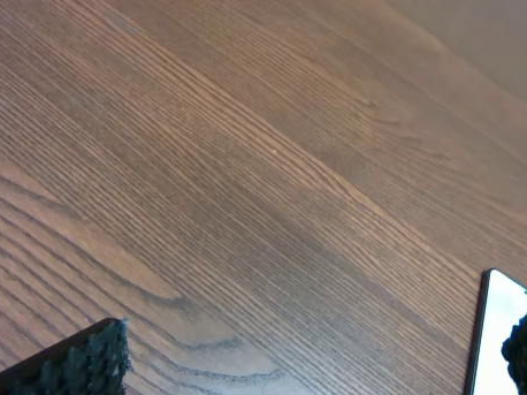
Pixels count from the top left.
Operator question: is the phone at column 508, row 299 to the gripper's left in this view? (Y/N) N
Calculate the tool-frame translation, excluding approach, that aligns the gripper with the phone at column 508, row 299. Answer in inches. Move the gripper 6.5 in right and 5.2 in down.
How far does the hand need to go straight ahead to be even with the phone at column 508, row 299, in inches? It's 6.8 in.
